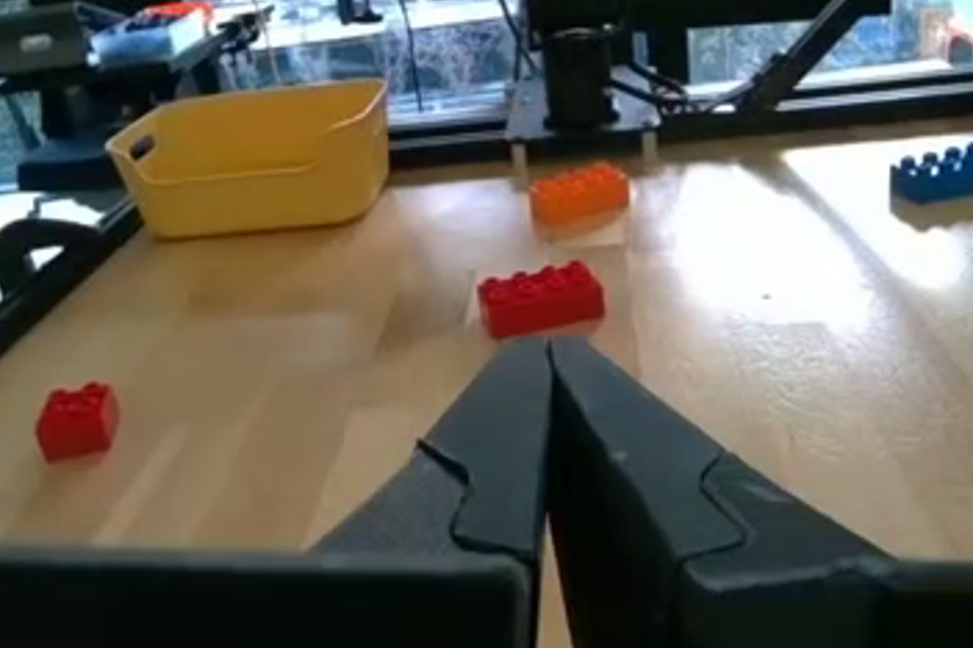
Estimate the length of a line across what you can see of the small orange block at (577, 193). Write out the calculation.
Actual span ≈ 7.2 cm
Opposite edges: (530, 205), (627, 181)
Span in the image = √((627 - 530)² + (205 - 181)²) = 100 px
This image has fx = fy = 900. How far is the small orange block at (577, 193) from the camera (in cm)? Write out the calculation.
Distance = focal length · actual span / span in the image = 900 · 7.2 / 100 = 64.8 cm
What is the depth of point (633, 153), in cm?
74.3
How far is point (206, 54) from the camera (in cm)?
224.4
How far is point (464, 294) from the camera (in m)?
0.549
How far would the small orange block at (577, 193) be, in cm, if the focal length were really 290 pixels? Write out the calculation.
Distance = focal length · actual span / span in the image = 290 · 7.2 / 100 = 20.9 cm
